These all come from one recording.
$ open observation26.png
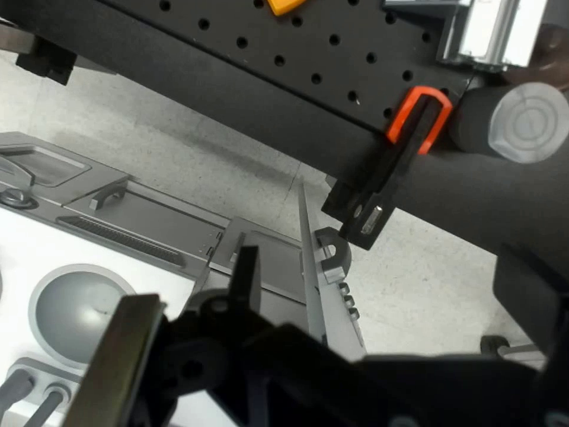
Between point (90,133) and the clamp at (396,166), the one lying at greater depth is point (90,133).
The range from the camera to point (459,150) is 33.0 centimeters.
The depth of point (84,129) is 107.0 centimeters.
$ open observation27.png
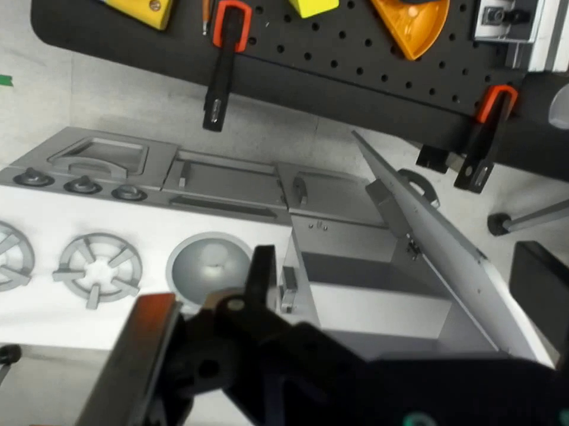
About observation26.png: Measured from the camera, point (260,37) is 30.1 centimeters away.
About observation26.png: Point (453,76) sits 29.5 centimeters from the camera.
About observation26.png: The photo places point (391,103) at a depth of 30.2 centimeters.
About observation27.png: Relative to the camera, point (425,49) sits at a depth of 40.0 centimeters.
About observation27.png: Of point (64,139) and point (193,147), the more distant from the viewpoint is point (193,147).
